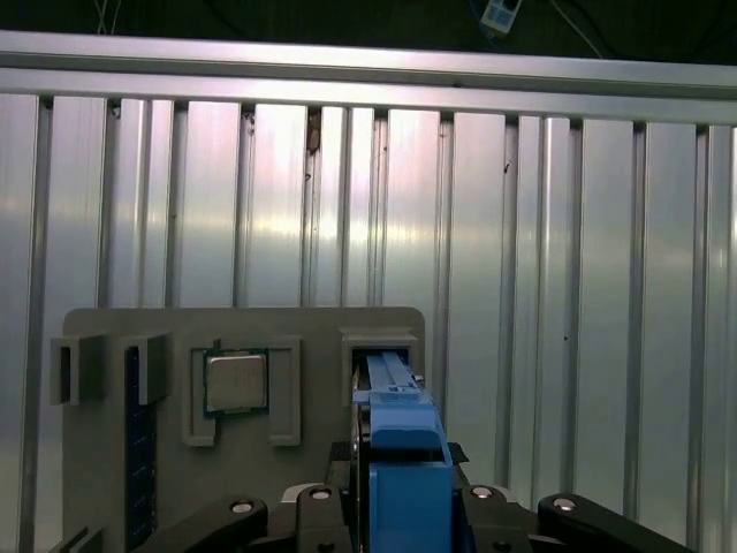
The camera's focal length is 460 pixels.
(1) Measure the width of the square silver chip from the image. (Unit: mm) Leave out the unit.
Solution: 32
(2) How far does the square silver chip lie from the point of view of this shot (mm)? Leave out the unit.
Solution: 253
